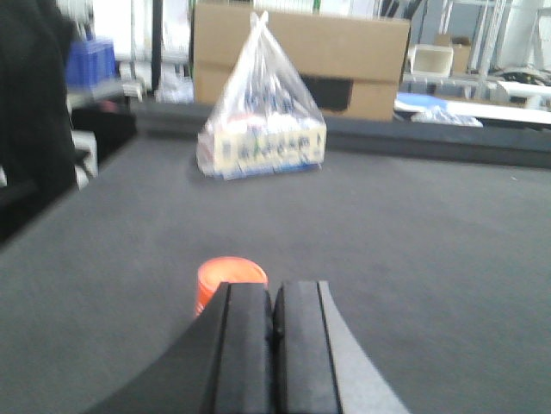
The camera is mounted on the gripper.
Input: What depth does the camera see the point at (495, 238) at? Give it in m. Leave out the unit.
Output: 0.572
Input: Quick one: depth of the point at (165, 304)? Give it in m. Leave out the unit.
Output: 0.374
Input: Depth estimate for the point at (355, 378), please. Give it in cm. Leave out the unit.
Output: 7.8
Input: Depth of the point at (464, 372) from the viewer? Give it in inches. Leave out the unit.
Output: 12.7
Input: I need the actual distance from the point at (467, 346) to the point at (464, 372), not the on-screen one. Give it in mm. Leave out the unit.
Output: 35
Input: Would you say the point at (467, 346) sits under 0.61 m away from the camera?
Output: Yes.
